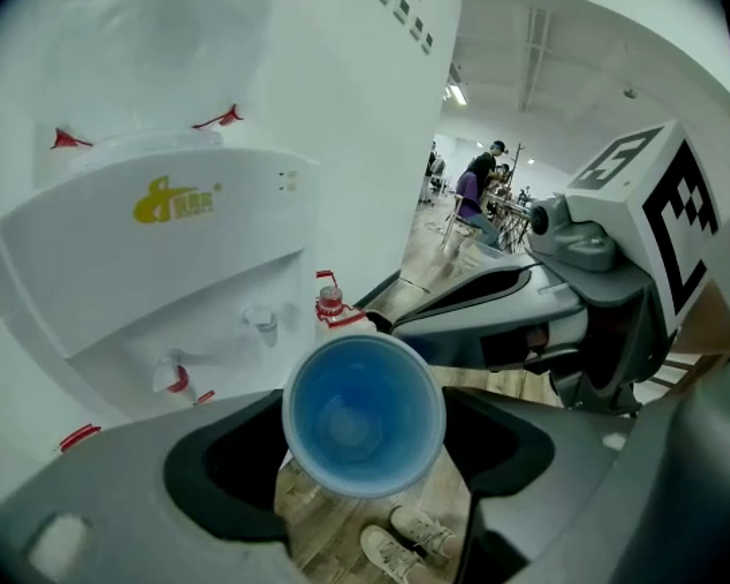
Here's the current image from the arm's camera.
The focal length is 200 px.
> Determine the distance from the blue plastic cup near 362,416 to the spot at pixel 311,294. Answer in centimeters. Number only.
20.4
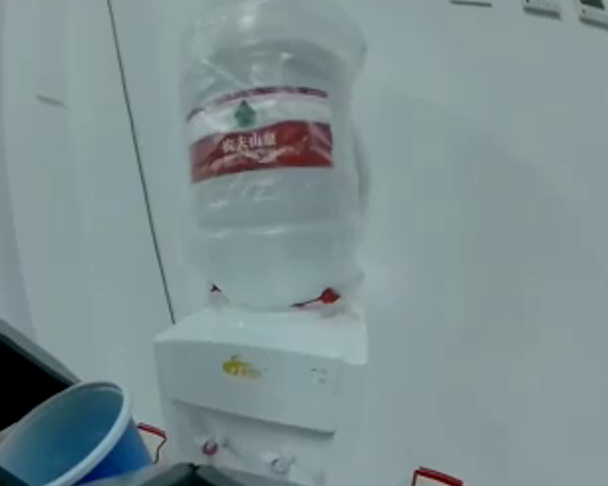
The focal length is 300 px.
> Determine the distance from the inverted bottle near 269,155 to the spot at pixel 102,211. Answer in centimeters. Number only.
57.4
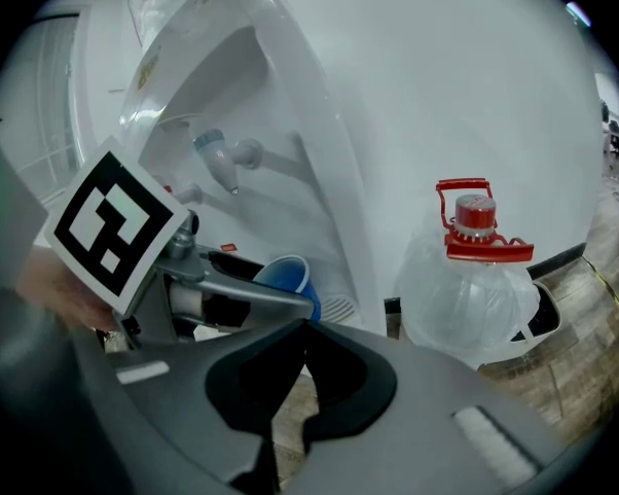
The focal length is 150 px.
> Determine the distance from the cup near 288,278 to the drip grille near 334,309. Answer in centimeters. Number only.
7.6
